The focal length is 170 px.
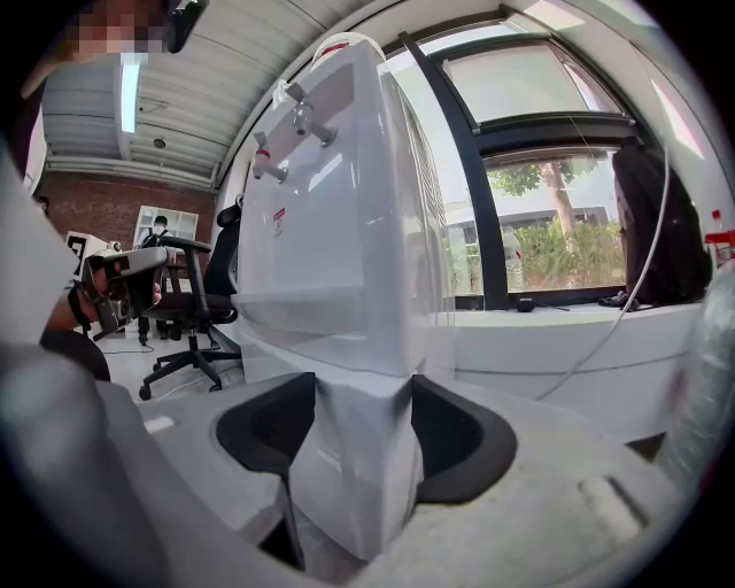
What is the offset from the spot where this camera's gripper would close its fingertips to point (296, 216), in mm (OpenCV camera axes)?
(-80, -145, 98)

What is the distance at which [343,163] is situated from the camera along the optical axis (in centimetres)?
15.7

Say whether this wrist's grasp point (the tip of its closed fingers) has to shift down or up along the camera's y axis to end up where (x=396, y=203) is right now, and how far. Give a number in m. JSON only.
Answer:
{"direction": "up", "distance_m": 0.114}

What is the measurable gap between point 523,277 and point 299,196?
654 millimetres

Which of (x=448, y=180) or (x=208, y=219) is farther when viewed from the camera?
(x=208, y=219)

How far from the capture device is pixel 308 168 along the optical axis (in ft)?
0.66

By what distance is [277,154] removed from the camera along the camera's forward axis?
0.25m

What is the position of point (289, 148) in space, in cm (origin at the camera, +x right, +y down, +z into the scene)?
(-12.7, -23.7, 23.4)

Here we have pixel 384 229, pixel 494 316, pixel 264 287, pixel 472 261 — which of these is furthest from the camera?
pixel 472 261

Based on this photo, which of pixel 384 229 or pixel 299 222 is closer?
pixel 384 229

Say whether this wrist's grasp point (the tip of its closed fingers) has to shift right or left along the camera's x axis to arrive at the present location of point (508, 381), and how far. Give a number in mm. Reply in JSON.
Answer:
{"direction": "right", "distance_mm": 287}

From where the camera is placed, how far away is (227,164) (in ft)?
6.47

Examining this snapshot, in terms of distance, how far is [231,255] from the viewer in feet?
2.74

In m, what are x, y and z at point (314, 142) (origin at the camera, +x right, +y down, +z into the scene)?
(-0.072, -0.207, 0.199)

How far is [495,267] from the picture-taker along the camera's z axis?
19.07 inches

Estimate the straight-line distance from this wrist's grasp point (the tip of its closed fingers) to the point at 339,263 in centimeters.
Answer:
8.8

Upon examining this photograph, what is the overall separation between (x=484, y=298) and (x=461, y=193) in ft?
1.37

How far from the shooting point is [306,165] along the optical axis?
0.20 m

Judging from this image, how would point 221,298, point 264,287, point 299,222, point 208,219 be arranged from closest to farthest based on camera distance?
point 299,222 < point 264,287 < point 221,298 < point 208,219

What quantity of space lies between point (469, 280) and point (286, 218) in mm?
619

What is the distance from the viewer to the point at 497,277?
47.8cm

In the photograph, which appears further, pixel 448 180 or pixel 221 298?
pixel 221 298

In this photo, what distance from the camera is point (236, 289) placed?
2.630ft

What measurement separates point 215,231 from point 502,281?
3.26 m

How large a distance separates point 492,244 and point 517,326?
35.3 cm

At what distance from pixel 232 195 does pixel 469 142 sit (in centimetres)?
270.4

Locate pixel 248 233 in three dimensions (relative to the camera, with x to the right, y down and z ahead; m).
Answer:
(-0.212, -0.100, 0.275)
